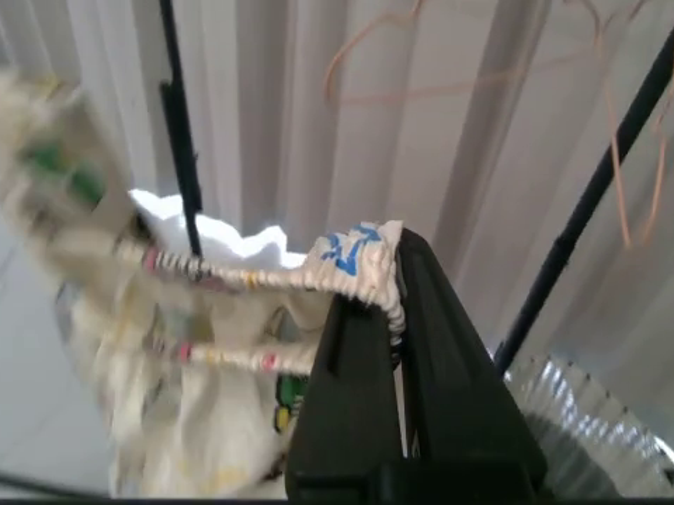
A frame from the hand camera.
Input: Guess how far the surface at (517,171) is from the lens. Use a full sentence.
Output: As far as I can tell, the surface at (517,171) is 98.2 cm from the camera.
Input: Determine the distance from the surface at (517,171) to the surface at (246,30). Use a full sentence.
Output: The actual distance between the surface at (517,171) and the surface at (246,30) is close to 76.0 cm.
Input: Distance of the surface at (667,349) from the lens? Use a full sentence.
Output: The surface at (667,349) appears at a camera distance of 100.0 cm.
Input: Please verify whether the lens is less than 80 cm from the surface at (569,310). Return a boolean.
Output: false
